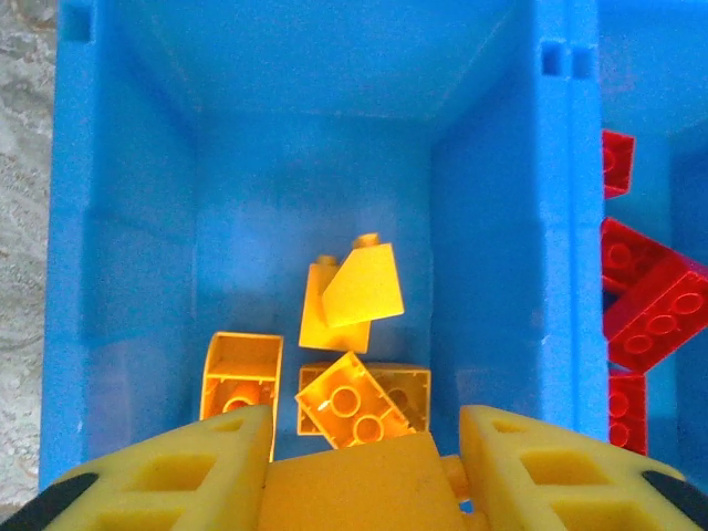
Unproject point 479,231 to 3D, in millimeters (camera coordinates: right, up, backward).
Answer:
(49, 14, -178)

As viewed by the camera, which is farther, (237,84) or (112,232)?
(237,84)

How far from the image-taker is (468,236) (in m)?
0.189

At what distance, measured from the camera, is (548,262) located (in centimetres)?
13.2

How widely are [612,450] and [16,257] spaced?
10.28 inches

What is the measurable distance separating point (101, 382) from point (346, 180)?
153 mm

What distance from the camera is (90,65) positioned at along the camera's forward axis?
122mm

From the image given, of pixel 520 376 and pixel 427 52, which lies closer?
pixel 520 376

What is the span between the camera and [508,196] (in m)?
0.152

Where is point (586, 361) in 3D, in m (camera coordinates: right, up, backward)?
(0.070, -0.029, -0.132)

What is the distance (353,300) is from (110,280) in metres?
0.084

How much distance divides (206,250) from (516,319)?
6.16 inches

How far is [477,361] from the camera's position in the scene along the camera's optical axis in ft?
0.583

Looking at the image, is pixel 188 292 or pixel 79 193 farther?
pixel 188 292

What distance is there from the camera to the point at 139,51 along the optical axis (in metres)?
0.149

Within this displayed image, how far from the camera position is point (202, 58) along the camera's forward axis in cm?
18.1

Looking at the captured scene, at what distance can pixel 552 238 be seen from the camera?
13.3 centimetres
